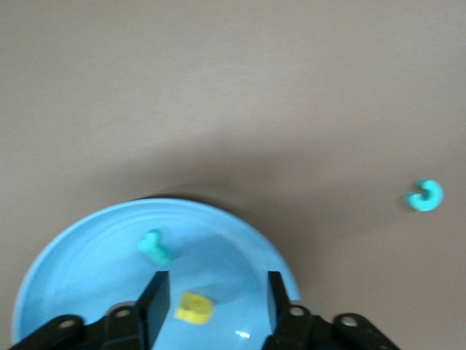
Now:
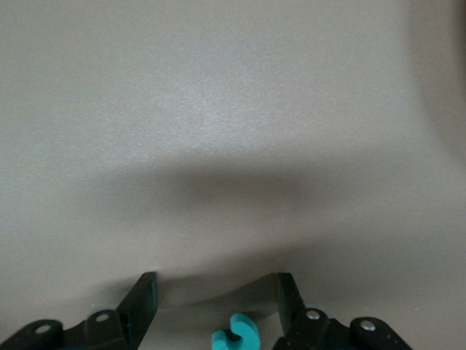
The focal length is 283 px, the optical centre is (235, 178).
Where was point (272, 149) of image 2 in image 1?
[448, 61]
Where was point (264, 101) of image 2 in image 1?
[445, 27]
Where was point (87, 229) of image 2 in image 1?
[327, 125]
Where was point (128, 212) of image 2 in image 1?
[354, 111]
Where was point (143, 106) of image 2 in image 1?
[365, 35]
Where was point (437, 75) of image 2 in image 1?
out of view
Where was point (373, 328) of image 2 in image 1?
on the gripper
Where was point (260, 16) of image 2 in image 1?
out of view
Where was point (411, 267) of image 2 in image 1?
out of view
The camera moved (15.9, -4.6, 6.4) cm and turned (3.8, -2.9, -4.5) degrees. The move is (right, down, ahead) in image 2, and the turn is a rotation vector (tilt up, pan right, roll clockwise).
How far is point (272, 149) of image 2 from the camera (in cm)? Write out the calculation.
In image 1: (448, 61)
Lens distortion: small
With the camera's turn undone = (448, 61) rotated by (-3.8, 2.9, 4.5) degrees = (474, 96)
Disparity in x = 474 - 272 = 202 px
Pixels from centre = 474 - 235 = 239 px
Depth = (focal length · move right - pixels from centre · move ahead) / disparity = (283 · 15.9 - 239 · 6.4) / 202 = (4499.7 - 1529.6) / 202 = 2970.1 / 202 = 14.7 cm
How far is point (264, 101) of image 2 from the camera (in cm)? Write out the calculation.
In image 1: (445, 27)
Lens distortion: small
With the camera's turn undone = (445, 27) rotated by (-3.8, 2.9, 4.5) degrees = (472, 62)
Disparity in x = 472 - 264 = 208 px
Pixels from centre = 472 - 235 = 237 px
Depth = (focal length · move right - pixels from centre · move ahead) / disparity = (283 · 15.9 - 237 · 6.4) / 208 = (4499.7 - 1516.8) / 208 = 2982.9 / 208 = 14.3 cm
